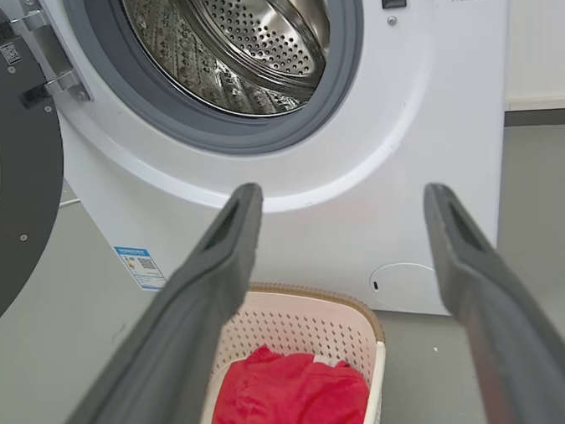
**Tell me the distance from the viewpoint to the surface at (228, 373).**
60.6 centimeters

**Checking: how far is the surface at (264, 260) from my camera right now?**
63.8 centimeters

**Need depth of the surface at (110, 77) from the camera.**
53.0 centimeters

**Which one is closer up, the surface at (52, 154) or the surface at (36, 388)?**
the surface at (52, 154)

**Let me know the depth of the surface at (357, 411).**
51.6 centimeters

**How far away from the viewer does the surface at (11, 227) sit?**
52.8 centimeters

